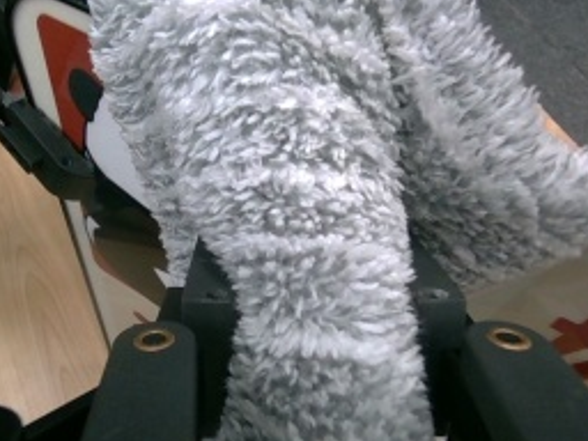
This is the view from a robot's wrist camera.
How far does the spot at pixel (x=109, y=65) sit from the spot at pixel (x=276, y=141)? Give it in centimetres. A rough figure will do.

3 cm

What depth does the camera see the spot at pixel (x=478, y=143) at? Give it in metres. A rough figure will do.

0.08 m

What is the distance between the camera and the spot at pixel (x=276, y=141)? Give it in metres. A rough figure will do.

0.08 m

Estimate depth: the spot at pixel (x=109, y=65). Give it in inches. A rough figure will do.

3 in

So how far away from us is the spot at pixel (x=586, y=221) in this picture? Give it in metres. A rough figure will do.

0.09 m

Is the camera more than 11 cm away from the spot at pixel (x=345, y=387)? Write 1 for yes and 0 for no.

0

